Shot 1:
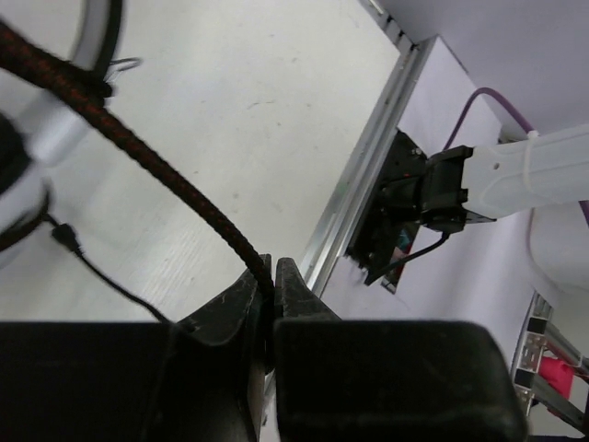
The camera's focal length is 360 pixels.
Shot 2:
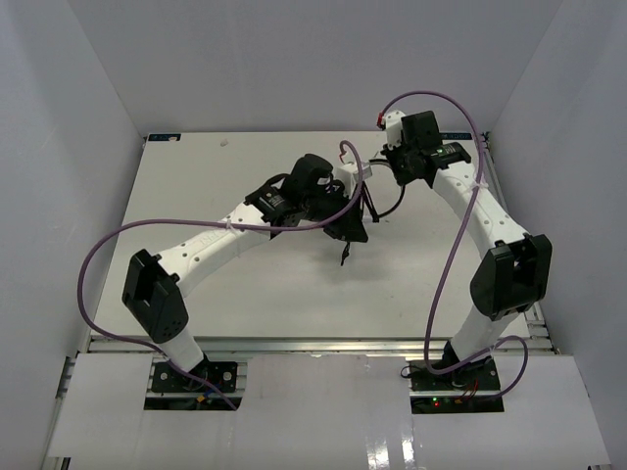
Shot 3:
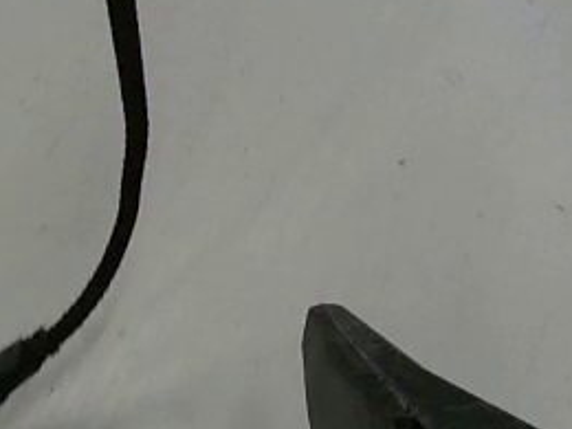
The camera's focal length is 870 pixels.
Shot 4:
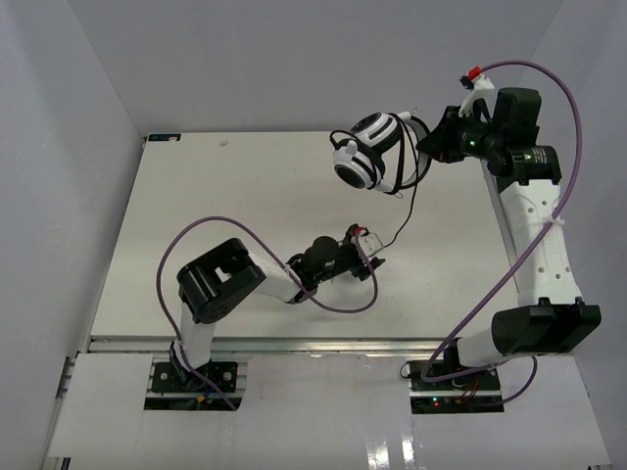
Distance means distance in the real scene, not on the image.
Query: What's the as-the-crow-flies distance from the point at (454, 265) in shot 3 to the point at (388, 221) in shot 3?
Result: 2.1cm.
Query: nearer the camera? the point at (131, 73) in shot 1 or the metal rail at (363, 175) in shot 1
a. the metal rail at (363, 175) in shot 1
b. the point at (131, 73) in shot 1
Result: b
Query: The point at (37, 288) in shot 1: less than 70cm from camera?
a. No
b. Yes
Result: b
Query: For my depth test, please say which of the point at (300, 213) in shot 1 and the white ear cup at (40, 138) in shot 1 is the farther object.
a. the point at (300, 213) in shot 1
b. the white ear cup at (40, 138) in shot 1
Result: a
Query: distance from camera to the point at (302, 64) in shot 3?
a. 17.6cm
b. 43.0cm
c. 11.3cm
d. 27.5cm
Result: d
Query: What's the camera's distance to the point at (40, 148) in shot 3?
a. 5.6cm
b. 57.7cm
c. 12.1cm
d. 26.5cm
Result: d
